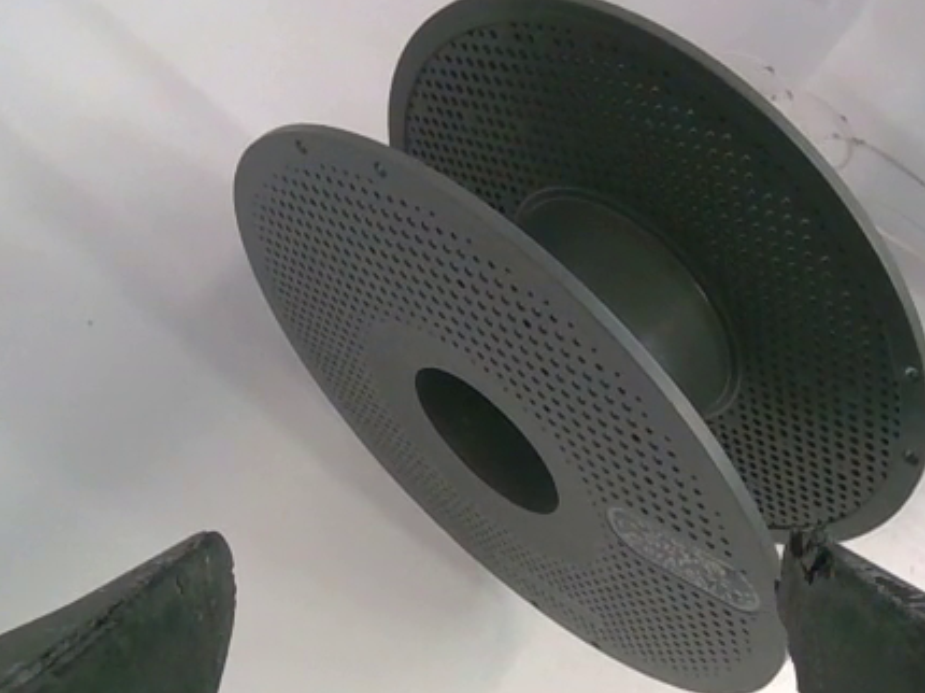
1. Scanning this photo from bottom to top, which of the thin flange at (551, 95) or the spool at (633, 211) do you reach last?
The thin flange.
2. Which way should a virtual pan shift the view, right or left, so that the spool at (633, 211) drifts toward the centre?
Right.
